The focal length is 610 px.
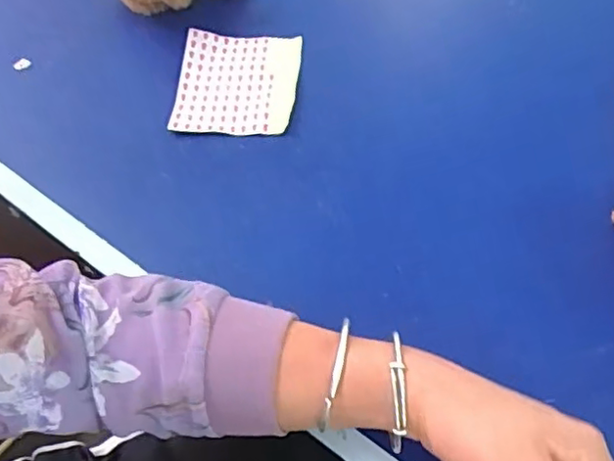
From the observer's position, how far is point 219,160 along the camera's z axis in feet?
1.674

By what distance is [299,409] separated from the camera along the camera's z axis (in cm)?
32.2

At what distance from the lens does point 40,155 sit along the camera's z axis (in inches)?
20.67

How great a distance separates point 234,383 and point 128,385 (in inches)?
2.39

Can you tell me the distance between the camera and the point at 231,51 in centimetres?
56.8

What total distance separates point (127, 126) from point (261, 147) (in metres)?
0.111

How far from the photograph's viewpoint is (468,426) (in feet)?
0.903

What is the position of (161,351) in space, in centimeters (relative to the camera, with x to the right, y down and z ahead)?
(-7.8, 6.8, 34.1)

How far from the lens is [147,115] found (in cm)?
53.4

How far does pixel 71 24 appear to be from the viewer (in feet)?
1.980

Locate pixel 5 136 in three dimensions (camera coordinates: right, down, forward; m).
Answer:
(-0.238, -0.070, 0.542)

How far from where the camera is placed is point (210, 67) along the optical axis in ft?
1.844

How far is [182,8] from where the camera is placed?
1.987ft

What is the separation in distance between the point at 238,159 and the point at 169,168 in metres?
0.053

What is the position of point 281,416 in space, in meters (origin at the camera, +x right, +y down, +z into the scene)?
(-0.013, 0.103, 0.327)
